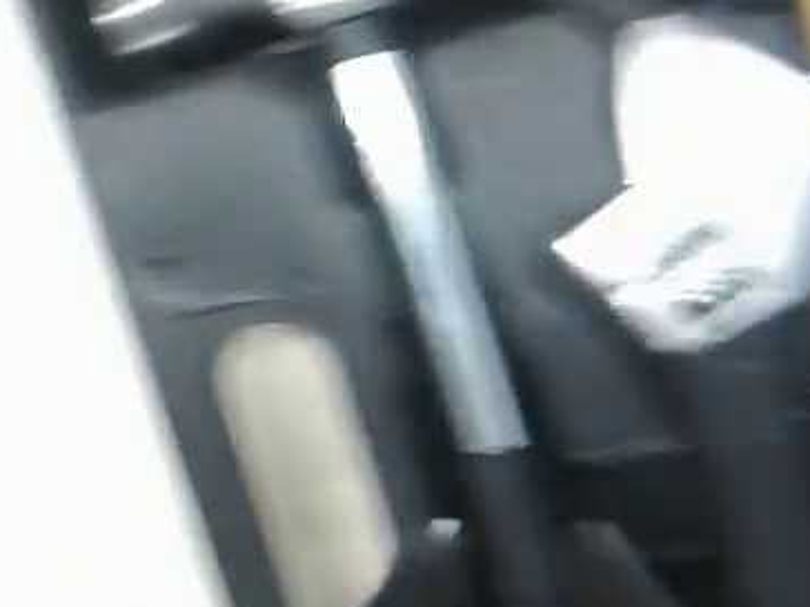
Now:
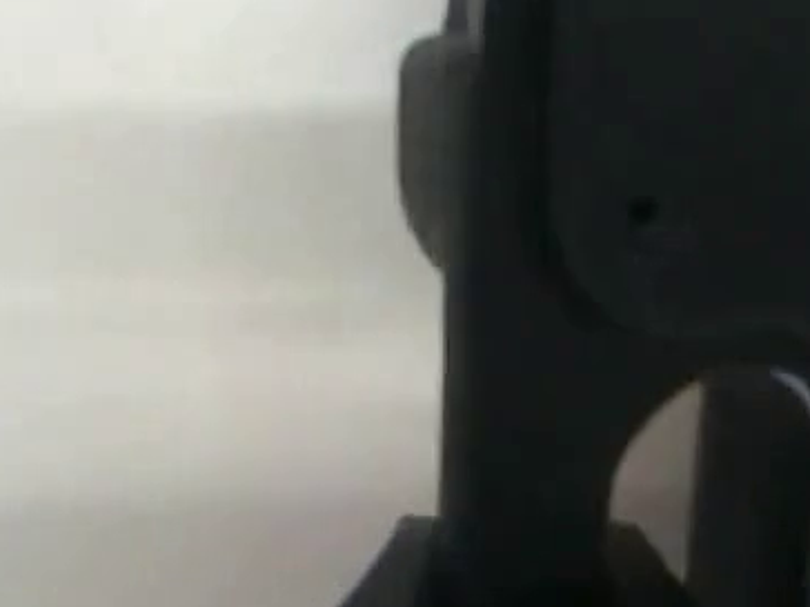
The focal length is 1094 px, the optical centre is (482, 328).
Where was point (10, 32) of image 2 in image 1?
out of view
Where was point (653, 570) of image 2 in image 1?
on the gripper
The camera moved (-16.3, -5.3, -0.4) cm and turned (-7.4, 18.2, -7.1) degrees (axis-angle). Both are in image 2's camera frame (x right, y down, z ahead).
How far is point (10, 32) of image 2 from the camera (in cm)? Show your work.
Same point in image 1: out of view, so can't triangulate
Estimated depth ≈ 18.8 cm
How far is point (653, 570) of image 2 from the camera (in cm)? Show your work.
Same point in image 1: it moves with the camera, so can't triangulate
Estimated depth ≈ 10.4 cm
